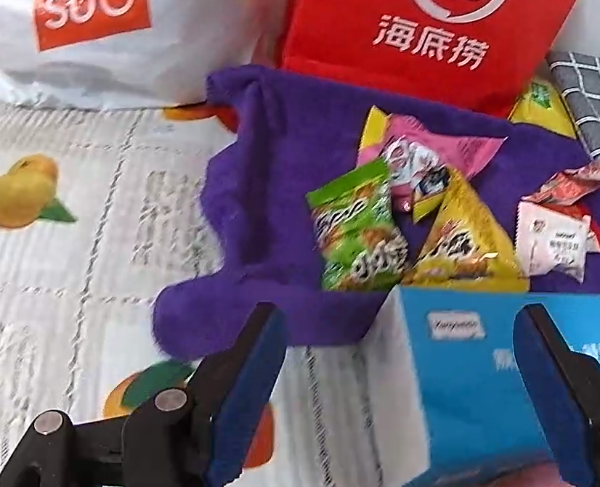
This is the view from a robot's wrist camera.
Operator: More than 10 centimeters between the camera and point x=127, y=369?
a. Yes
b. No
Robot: a.
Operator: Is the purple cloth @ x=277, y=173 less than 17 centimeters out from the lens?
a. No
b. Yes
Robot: a.
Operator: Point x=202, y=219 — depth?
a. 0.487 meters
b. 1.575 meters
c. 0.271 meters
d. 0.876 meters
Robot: c.
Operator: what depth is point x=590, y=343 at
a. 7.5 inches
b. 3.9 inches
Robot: a.
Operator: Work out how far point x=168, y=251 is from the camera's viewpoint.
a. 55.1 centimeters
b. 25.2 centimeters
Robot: b.
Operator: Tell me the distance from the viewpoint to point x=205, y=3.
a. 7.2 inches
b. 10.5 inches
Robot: b.
